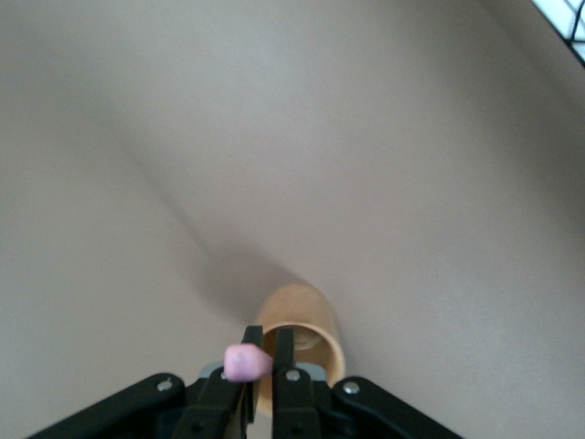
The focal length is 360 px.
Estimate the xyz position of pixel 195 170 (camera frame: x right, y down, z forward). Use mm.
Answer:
(-111, -56, 392)

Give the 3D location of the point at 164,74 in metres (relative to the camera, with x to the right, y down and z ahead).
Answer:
(-0.143, -0.161, 0.387)

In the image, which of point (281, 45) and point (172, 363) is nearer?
point (281, 45)

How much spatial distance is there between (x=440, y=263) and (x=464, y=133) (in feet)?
0.47

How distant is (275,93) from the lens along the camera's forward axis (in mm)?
384

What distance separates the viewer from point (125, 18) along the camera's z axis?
0.38 m

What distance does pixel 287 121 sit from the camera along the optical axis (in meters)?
0.39

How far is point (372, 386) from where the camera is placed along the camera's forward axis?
0.365 ft

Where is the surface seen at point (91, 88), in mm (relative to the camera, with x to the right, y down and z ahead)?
(-226, -148, 391)

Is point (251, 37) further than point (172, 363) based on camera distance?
No

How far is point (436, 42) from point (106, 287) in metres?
0.46

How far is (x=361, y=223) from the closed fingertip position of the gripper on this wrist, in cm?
24.7

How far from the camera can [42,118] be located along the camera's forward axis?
15.54 inches

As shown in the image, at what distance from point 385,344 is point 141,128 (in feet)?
1.20

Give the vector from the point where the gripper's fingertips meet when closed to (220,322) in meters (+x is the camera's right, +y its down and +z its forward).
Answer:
(-0.074, 0.056, 0.239)

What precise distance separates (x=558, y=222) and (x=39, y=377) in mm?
617

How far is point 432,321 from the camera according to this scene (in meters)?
0.39

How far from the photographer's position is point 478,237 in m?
0.39

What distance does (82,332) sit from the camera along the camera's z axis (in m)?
0.41

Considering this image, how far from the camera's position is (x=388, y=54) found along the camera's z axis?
37.7cm

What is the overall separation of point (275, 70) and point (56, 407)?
0.47m

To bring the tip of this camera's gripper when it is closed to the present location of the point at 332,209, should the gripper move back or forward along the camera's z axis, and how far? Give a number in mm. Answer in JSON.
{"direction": "forward", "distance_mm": 226}

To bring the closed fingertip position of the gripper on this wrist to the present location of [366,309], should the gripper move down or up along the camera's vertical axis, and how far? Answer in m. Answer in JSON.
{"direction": "down", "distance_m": 0.039}

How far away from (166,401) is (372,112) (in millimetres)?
348
